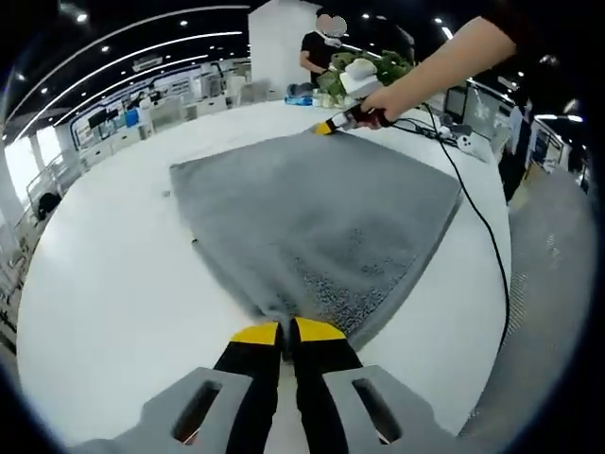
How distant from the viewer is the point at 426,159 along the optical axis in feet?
1.12

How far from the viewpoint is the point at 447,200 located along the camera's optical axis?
0.20 metres

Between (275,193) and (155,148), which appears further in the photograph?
(155,148)

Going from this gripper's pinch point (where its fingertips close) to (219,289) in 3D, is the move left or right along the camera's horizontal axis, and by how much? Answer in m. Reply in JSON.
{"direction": "left", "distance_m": 0.057}

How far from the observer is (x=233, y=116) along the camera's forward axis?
0.69 m

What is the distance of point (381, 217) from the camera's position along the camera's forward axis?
0.18 m

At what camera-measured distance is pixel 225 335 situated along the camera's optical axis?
0.386 feet

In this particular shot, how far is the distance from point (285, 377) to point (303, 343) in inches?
1.50

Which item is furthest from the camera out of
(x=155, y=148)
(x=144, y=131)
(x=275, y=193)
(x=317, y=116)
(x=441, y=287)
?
(x=144, y=131)

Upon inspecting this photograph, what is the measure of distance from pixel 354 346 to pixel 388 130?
0.59 meters

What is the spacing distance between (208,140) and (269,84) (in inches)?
107.06

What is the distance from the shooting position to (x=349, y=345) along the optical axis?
78 mm

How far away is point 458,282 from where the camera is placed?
13.5 centimetres

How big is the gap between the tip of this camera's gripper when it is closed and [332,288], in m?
0.03

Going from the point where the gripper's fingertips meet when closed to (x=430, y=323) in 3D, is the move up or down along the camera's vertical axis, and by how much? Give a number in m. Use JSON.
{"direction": "down", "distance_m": 0.021}

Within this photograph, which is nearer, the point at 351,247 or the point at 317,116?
the point at 351,247

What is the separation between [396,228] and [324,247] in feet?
0.25

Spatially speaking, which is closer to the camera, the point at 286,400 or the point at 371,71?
the point at 286,400

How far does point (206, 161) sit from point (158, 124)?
256.2 centimetres

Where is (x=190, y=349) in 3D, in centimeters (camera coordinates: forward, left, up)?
(10.7, 7.3, -8.3)

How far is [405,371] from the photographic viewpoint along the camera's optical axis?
91 millimetres

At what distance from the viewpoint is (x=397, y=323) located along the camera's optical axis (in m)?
0.12

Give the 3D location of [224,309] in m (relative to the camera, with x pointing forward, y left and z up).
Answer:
(0.132, 0.052, -0.059)

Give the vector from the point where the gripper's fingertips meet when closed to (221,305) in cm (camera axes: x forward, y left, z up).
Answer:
(1.1, 5.3, -0.6)

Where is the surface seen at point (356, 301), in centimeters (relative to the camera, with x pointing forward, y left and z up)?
(12.4, -4.1, -4.8)

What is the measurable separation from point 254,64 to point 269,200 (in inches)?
156.08

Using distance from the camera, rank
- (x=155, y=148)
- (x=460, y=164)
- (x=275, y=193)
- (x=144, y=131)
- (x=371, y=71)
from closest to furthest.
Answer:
(x=275, y=193) < (x=371, y=71) < (x=460, y=164) < (x=155, y=148) < (x=144, y=131)
